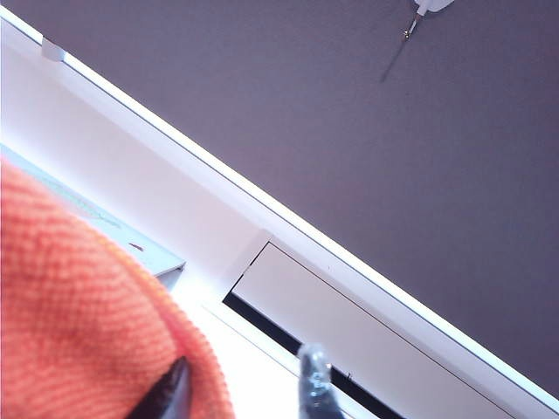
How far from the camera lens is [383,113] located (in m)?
0.327

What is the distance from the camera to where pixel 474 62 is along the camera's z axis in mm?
285

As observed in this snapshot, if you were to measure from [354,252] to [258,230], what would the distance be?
0.328ft

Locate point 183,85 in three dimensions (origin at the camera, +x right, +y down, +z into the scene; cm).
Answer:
(-9.8, -11.9, 38.6)

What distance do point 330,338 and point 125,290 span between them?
0.296 metres

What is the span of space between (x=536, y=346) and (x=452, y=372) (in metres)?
0.084

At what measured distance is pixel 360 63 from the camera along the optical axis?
315 millimetres

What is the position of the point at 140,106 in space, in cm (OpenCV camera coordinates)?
(-16.5, -11.7, 45.6)

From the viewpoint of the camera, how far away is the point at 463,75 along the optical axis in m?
0.292

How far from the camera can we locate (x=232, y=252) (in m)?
0.364

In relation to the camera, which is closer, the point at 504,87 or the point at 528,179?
the point at 504,87

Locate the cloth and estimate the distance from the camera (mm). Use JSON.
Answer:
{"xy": [79, 315], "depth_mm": 71}

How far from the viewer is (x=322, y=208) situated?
39.5 centimetres

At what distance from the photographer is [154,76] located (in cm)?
39.4

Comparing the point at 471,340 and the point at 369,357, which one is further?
the point at 471,340

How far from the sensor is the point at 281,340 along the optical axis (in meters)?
0.322

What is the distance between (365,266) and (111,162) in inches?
10.71

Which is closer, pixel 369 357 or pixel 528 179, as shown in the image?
pixel 528 179
